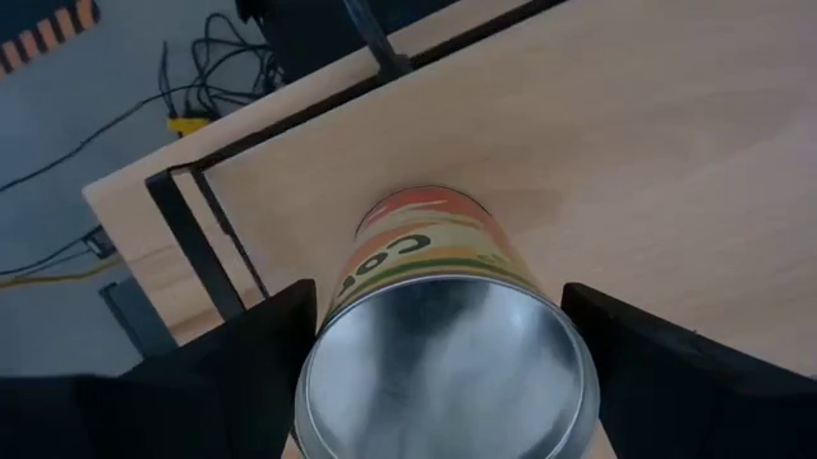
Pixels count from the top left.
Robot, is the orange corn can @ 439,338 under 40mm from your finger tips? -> Yes
